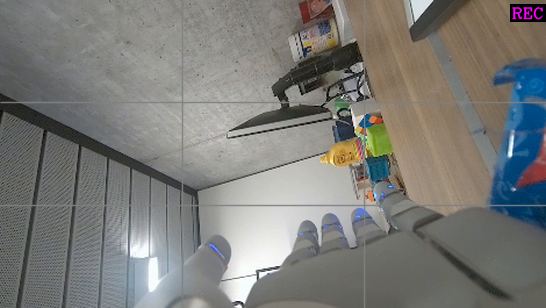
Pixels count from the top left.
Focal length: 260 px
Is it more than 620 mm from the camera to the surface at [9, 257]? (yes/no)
yes
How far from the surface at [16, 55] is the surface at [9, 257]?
802 mm
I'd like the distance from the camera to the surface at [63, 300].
1182 mm
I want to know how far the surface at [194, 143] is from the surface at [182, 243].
883 mm
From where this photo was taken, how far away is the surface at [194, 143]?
1909 mm
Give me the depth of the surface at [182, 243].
2199 mm
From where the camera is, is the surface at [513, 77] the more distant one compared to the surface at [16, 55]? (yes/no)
no
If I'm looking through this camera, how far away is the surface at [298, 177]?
2403 mm
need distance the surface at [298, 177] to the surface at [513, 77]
2338 mm
